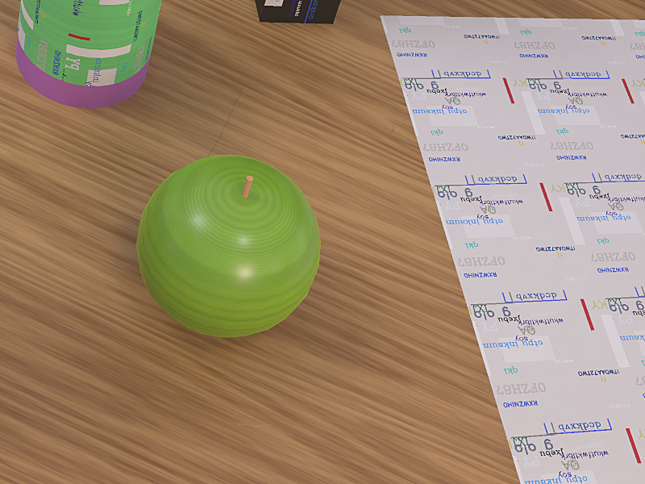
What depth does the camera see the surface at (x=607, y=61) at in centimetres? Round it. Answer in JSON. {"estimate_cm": 77}
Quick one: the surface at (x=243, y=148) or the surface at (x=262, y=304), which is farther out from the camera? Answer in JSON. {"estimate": "surface at (x=243, y=148)"}
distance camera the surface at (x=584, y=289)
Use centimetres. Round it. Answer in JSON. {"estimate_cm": 68}
